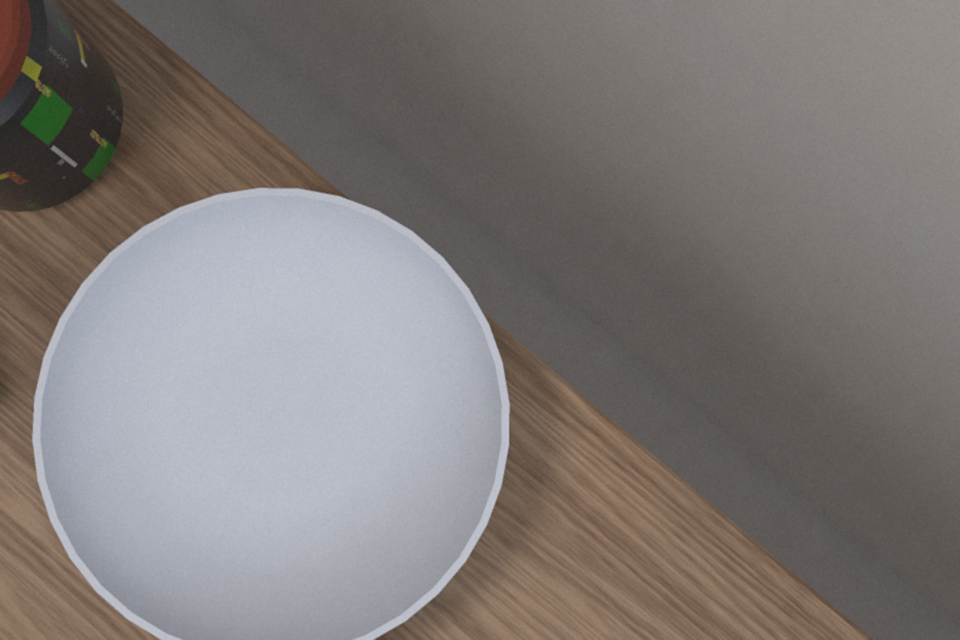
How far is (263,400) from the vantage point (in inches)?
21.03

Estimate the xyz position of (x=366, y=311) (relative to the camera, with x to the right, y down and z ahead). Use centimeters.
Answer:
(-4.9, -0.4, 53.4)

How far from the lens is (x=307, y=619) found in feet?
1.650

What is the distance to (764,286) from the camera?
0.813 m

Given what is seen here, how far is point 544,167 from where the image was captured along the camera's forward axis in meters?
0.962

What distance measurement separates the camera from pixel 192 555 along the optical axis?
0.517 meters

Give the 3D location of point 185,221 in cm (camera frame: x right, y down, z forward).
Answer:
(-11.9, -4.0, 50.4)

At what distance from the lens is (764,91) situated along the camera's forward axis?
0.563 meters

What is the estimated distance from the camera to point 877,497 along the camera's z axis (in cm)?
110.1

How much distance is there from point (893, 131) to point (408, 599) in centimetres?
27.1

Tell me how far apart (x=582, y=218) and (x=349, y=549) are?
0.540 metres

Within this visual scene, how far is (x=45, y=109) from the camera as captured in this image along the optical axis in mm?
457

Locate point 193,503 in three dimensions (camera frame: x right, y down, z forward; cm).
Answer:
(-12.1, 7.8, 52.8)

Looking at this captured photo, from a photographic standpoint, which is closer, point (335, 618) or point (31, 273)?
point (335, 618)

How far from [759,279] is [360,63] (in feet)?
1.549

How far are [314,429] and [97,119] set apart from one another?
156mm

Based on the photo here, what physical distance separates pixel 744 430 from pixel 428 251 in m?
0.849

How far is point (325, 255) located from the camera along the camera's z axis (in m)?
0.527

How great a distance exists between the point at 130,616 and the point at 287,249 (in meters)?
0.160
